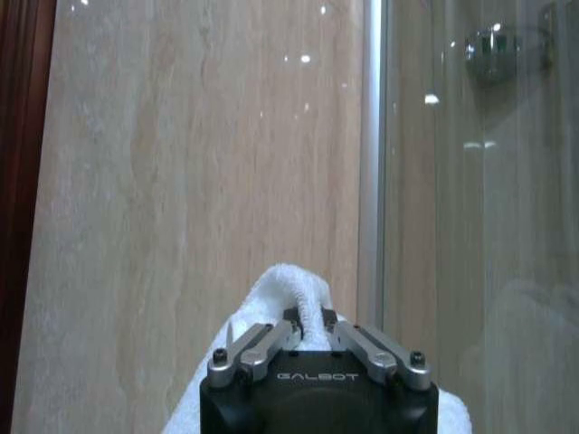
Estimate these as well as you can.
* **depth reading for the surface at 331,133:** 20.4 inches
* **which farther the surface at 313,242 vs the surface at 183,341:** The surface at 313,242
* **the surface at 479,107 vs the surface at 33,363 closest:** The surface at 33,363
* **farther of the surface at 281,90 and the surface at 39,74:** The surface at 281,90
